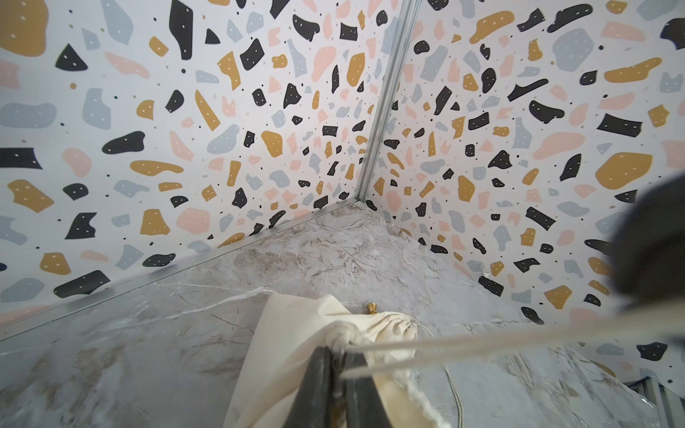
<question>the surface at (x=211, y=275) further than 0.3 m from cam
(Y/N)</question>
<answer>Y</answer>
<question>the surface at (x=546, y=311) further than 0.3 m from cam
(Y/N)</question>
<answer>Y</answer>
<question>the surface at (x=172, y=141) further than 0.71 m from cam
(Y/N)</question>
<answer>N</answer>
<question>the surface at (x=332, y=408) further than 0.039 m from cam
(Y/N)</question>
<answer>Y</answer>
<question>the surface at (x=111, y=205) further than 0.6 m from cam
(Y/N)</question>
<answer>N</answer>
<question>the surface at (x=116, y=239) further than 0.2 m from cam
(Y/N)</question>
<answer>Y</answer>
